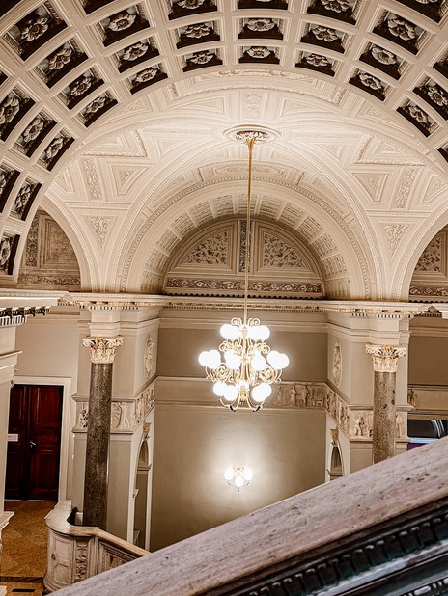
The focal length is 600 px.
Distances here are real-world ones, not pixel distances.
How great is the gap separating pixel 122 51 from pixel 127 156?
4925mm

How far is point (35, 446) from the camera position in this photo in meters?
17.5

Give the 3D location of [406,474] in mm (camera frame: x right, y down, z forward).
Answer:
(341, 331, 1145)

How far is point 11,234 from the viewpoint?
6.72 meters

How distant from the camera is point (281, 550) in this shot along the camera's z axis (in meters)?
1.06

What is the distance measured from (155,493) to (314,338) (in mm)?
5982

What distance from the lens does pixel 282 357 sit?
31.3ft

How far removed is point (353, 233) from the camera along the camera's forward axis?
12256mm

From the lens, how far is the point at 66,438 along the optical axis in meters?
17.4

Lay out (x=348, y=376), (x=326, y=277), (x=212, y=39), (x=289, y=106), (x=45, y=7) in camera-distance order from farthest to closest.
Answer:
(x=326, y=277)
(x=348, y=376)
(x=289, y=106)
(x=212, y=39)
(x=45, y=7)

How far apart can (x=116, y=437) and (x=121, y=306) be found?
282 centimetres

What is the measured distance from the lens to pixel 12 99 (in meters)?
5.36

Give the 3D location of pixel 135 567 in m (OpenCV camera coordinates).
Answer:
(-0.17, 0.52, 1.21)

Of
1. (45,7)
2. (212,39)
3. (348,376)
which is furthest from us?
(348,376)

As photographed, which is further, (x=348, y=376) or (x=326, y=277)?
(x=326, y=277)

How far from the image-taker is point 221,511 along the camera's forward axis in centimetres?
1665

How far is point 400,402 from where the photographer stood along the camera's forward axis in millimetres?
12951

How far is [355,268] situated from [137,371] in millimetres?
5139

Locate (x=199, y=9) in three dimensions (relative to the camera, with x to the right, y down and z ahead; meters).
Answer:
(-0.22, -2.61, 5.31)

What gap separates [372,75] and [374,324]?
6.91 m

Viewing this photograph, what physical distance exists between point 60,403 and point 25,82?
13264 millimetres

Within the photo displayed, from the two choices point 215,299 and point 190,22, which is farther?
point 215,299

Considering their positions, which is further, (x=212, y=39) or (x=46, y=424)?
(x=46, y=424)
